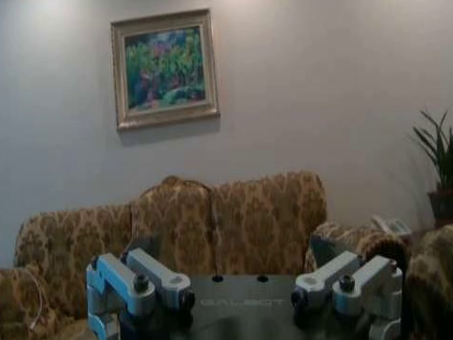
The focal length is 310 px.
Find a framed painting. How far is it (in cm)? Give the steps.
Location: (165, 67)
Endpoints: (114, 73), (214, 64)
Span in pixels = √((214 − 114)² + (73 − 64)²) = 100 px
Real span ≈ 77.2 cm
Distance from the camera = focal length × real span / span in pixels = 310 × 77.2 / 100 = 239.3 cm
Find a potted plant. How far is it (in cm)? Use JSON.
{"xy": [452, 164], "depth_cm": 207.6}
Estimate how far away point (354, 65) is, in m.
2.40
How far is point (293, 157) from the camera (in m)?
2.32
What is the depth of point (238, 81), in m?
2.38
